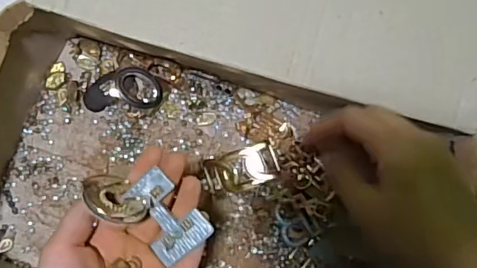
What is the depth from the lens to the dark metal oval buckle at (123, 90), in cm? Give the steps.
Edges: (84, 92), (163, 90)
Physical size across the view ~ 7.0 cm
Size in the image = sqrt((163 - 84)**2 + (92 - 90)**2) = 79 px
Focal length ~ 510 px
Distance = focal length * physical size / size in the image = 510 * 7.0 / 79 = 45.2 cm
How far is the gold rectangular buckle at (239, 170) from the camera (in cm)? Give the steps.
Edges: (202, 182), (276, 158)
Physical size across the view ~ 6.7 cm
Size in the image = sqrt((276 - 202)**2 + (182 - 158)**2) = 78 px
Distance = focal length * physical size / size in the image = 510 * 6.7 / 78 = 43.8 cm
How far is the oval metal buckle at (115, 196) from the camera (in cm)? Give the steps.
Edges: (83, 200), (143, 200)
Physical size across the view ~ 3.5 cm
Size in the image = 143 - 83 = 60 px
Distance = focal length * physical size / size in the image = 510 * 3.5 / 60 = 29.8 cm
